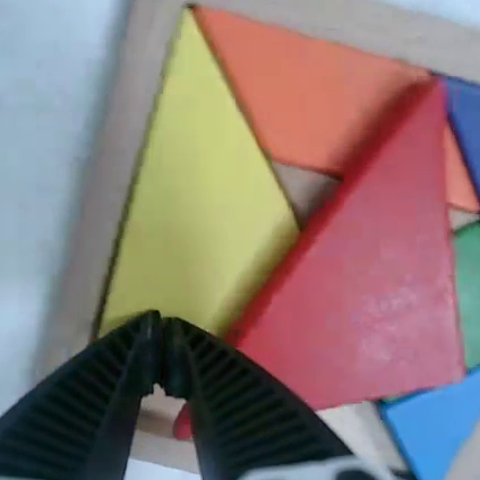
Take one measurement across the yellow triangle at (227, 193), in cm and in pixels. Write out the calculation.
Physical span ≈ 3.5 cm
Edges: (139, 170), (291, 211)
Apparent span = √((291 − 139)² + (211 − 170)²) = 157 px
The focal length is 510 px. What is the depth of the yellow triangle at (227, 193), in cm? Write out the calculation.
Depth = focal length × physical span ÷ apparent span = 510 × 3.5 ÷ 157 = 11.4 cm
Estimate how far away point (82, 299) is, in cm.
12.5
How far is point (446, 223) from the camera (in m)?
0.110
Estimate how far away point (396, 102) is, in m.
0.106
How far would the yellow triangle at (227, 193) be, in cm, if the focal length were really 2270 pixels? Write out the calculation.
Depth = focal length × physical span ÷ apparent span = 2270 × 3.5 ÷ 157 = 50.6 cm
